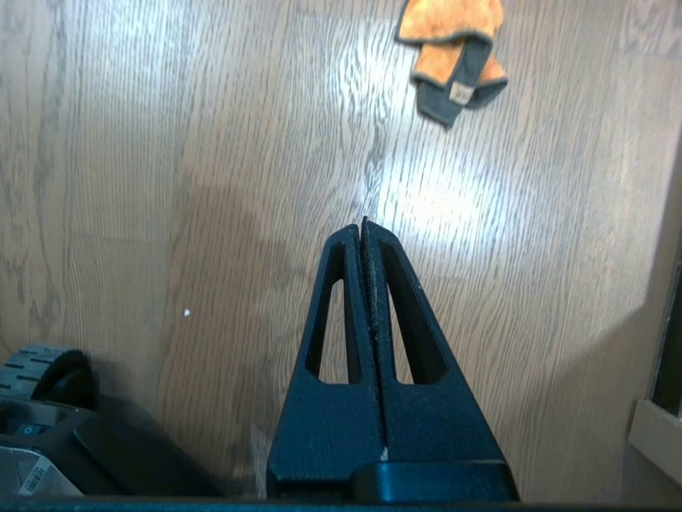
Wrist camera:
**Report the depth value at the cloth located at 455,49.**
51.4 cm or so.

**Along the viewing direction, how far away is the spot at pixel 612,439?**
60.5 cm or so.

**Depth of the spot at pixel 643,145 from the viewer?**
It's about 57.0 cm away.

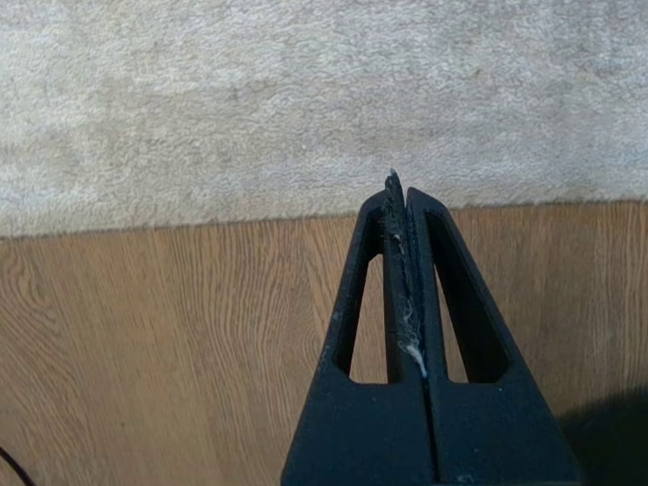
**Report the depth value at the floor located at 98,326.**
58.3 cm or so.

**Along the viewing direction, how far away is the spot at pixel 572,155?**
44.8 cm or so.

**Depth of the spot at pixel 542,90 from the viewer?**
It's about 43.1 cm away.

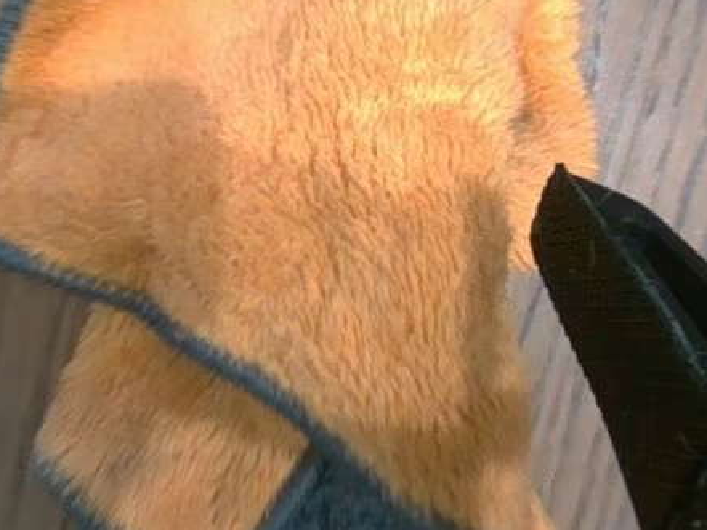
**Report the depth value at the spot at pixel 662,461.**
11.3 cm or so.

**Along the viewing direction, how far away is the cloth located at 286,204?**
18.1 cm or so.

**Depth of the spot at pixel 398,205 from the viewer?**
It's about 17.9 cm away.

